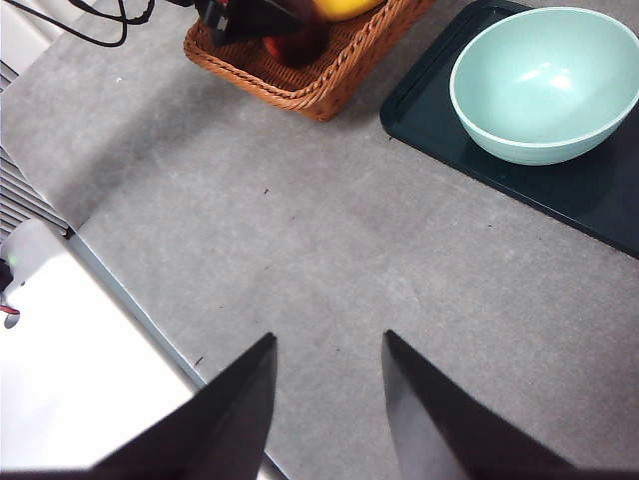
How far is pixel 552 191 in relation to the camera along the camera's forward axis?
32.4 cm

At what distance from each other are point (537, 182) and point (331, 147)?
174 millimetres

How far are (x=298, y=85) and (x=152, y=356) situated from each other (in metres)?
0.28

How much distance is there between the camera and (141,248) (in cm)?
43.0

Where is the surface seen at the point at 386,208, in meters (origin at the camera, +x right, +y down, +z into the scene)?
(0.048, -0.024, 0.363)

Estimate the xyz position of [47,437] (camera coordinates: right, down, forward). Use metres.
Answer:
(-0.233, 0.166, 0.375)

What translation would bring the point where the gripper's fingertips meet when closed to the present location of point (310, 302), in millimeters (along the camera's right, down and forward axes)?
(-15, 20, 226)

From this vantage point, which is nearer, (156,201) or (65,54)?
(156,201)

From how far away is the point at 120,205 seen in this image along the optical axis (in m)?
0.46

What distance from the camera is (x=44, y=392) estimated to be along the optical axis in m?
0.40

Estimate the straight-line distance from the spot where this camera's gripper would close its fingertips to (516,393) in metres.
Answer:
0.21

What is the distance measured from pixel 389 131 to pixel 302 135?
0.09 metres

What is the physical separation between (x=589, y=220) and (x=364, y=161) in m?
0.18

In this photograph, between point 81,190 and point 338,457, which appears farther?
point 81,190

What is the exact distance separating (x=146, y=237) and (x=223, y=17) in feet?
0.69

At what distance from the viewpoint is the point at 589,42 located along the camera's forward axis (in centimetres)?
32.1

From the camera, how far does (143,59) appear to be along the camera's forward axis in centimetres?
56.1

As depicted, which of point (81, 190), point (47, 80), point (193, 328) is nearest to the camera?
point (193, 328)

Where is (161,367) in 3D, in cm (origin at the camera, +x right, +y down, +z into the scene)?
(-13.5, 10.5, 36.9)

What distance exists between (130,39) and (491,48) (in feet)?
1.54

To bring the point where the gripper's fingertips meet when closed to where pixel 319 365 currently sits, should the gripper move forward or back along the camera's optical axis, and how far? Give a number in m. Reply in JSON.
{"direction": "forward", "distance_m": 0.203}

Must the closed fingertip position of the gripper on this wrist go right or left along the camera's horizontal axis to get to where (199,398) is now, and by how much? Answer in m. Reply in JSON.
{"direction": "left", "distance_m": 0.026}

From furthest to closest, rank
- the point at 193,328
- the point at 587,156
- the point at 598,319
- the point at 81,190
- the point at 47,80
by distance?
the point at 47,80 > the point at 81,190 > the point at 193,328 > the point at 587,156 > the point at 598,319

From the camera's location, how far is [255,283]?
37.3 cm

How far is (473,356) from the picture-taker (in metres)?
0.30

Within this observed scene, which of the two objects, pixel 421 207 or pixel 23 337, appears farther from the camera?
pixel 23 337

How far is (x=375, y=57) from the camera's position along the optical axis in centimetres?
40.9
